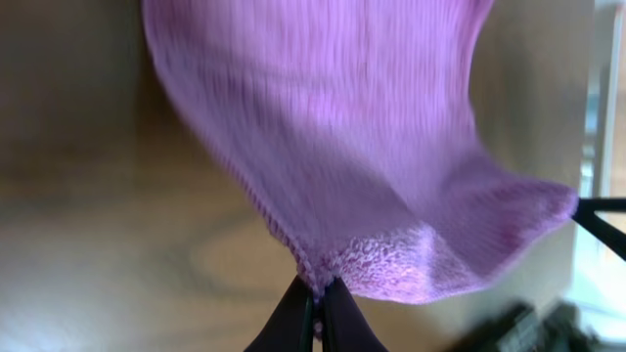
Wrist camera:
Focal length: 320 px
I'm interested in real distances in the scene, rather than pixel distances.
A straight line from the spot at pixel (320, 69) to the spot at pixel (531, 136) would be 0.443 metres long.
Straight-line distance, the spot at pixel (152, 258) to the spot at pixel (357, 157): 0.143 metres.
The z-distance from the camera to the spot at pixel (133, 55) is 0.143 metres.
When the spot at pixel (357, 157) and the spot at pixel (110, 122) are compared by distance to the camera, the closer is the spot at pixel (110, 122).
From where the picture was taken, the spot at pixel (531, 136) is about 0.490 metres away.
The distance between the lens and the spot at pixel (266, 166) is 0.178 metres.
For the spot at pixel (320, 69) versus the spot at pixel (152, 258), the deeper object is the spot at pixel (320, 69).
